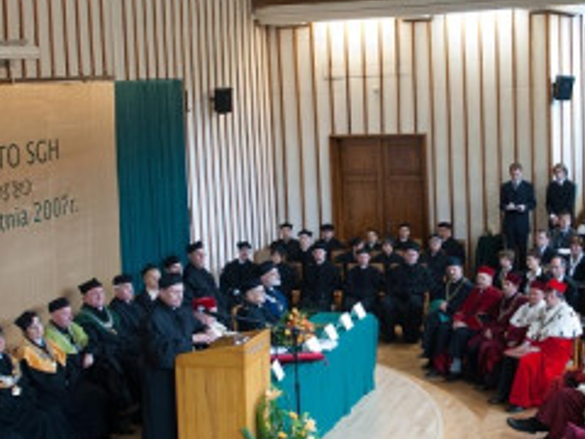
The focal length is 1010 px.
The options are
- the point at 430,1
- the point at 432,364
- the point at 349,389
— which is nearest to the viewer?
the point at 349,389

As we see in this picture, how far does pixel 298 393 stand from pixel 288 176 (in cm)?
648

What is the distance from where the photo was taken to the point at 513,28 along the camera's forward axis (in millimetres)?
12083

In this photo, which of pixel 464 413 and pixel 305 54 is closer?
pixel 464 413

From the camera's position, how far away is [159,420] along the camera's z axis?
6662 mm

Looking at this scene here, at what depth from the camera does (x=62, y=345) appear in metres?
7.78

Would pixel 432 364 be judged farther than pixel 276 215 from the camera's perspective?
No

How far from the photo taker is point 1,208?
26.3 ft

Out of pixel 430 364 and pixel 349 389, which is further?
pixel 430 364

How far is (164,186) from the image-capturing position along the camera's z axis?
1043cm

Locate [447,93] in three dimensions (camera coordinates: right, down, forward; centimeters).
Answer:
(197, -159, 1256)

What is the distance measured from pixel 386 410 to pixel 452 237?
4414 millimetres

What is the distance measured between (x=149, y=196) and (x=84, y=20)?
1842mm

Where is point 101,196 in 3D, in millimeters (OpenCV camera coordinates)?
(-1708, -215, 9262)

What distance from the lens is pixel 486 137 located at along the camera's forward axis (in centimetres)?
1246

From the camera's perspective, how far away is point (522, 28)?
12.0 meters

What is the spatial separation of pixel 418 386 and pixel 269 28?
6006mm

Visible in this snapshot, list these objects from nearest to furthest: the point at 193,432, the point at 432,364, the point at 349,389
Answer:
1. the point at 193,432
2. the point at 349,389
3. the point at 432,364

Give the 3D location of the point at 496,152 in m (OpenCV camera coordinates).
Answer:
(2.56, -0.84, 12.42)

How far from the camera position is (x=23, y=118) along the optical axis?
8.31 metres

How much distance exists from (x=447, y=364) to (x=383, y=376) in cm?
86

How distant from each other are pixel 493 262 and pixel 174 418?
6410 mm

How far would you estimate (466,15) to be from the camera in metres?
12.3
